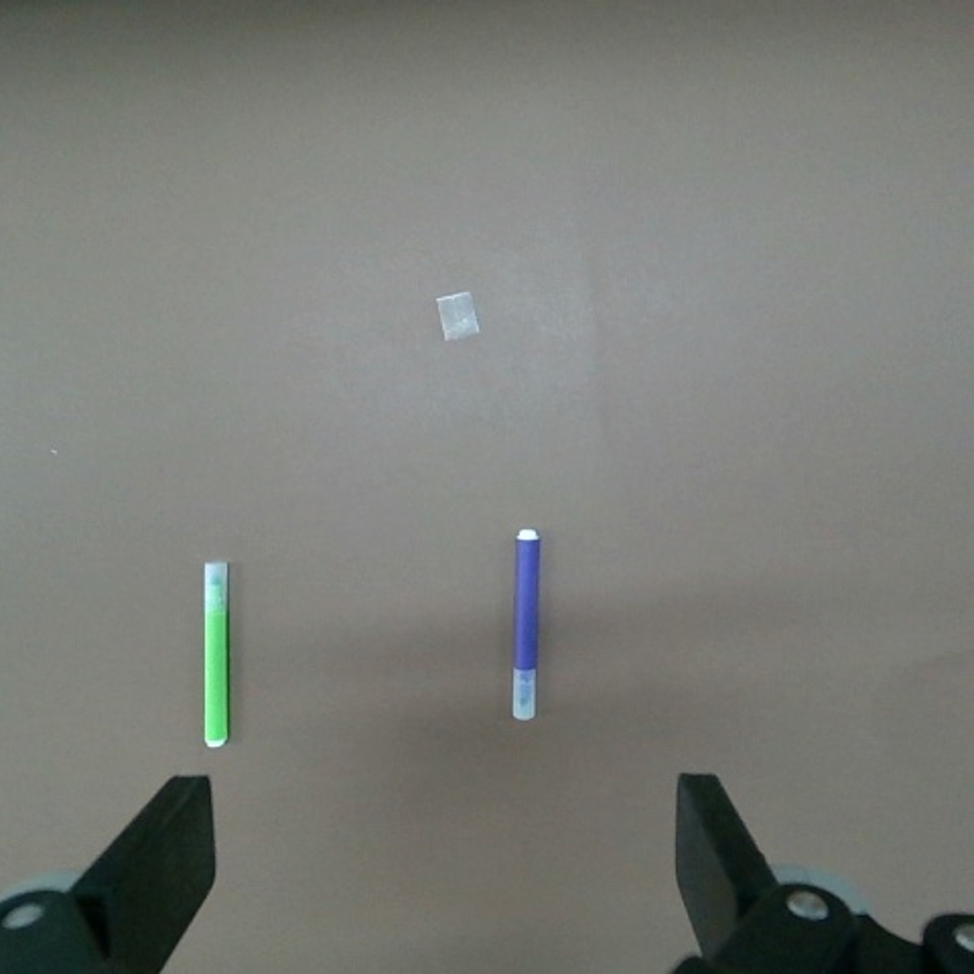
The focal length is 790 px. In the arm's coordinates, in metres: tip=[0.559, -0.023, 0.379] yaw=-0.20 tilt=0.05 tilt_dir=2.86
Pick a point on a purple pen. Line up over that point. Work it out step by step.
Purple pen: at (526, 542)
Spot straight below the gripper: (508, 538)
Gap right in the picture ≈ 0.012 m
Gap up in the picture ≈ -0.003 m
Picture right, in the arm's axes = (cos(yaw), sin(yaw)) = (cos(-0.20), sin(-0.20)) = (0.980, -0.199)
Picture up, in the arm's axes = (-sin(yaw), cos(yaw)) = (0.199, 0.980)
Move = gap right × picture right + gap up × picture up = 0.012 × (0.980, -0.199) + (-0.003) × (0.199, 0.980) = (0.011, -0.005) m
Target = tip + move = (0.559, -0.023) + (0.011, -0.005) = (0.570, -0.028) m
Distance to move = √(0.011² + (-0.005)²) = 0.012 m
Lined up to begin with (within 0.02 m)? 0.012 < 0.02, so yes
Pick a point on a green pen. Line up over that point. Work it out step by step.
Green pen: at (216, 569)
Spot straight below the gripper: (508, 538)
Gap right in the picture ≈ -0.208 m
Gap up in the picture ≈ -0.018 m
Picture right, in the arm's axes = (cos(yaw), sin(yaw)) = (cos(-0.20), sin(-0.20)) = (0.980, -0.199)
Picture up, in the arm's axes = (-sin(yaw), cos(yaw)) = (0.199, 0.980)
Move = gap right × picture right + gap up × picture up = -0.208 × (0.980, -0.199) + (-0.018) × (0.199, 0.980) = (-0.207, 0.024) m
Target = tip + move = (0.559, -0.023) + (-0.207, 0.024) = (0.352, 0.001) m
Distance to move = √((-0.207)² + 0.024²) = 0.208 m
Lined up to begin with (within 0.02 m)? 0.208 ≥ 0.02, so no
